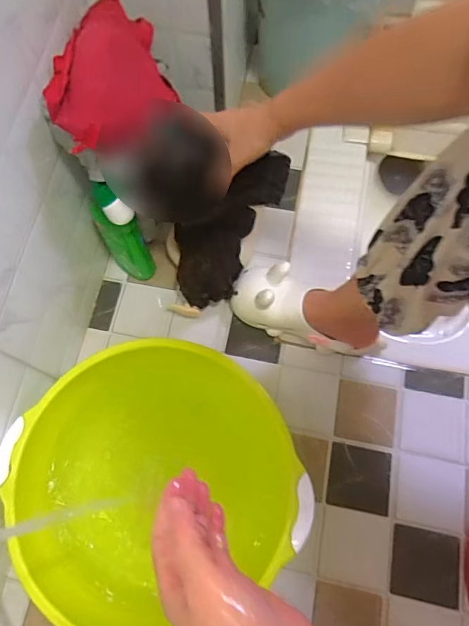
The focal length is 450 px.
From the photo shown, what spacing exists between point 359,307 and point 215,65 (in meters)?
0.447

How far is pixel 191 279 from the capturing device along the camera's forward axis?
0.716 metres

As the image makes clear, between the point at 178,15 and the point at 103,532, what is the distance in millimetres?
742

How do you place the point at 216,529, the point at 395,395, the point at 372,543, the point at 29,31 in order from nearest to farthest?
the point at 216,529 < the point at 29,31 < the point at 372,543 < the point at 395,395

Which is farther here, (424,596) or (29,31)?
(424,596)

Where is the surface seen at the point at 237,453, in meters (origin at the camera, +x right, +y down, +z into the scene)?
(0.002, 0.196, 0.613)

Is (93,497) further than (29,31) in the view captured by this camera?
Yes

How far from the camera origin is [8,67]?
1.552 feet

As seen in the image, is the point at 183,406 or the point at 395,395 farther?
the point at 395,395

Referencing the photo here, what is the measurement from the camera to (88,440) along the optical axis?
0.621 metres

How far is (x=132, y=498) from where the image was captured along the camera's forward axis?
62.1cm

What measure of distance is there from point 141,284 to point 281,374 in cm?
30.0

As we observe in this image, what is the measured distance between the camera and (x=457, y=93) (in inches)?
13.27

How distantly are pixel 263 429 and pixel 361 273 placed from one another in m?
0.249

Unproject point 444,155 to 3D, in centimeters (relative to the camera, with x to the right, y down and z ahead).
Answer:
(19.7, -14.8, 43.6)

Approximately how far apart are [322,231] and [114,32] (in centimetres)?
47.5

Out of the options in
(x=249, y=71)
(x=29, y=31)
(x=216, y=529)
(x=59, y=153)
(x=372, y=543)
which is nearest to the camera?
(x=216, y=529)

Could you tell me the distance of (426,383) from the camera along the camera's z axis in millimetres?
748

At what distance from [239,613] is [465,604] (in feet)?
1.830

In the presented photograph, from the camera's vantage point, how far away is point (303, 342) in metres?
0.767

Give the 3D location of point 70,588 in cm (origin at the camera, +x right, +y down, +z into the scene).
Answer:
(-21.3, 35.6, 55.5)

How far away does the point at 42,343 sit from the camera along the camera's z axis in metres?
0.635

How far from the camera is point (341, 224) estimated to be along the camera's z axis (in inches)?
34.17
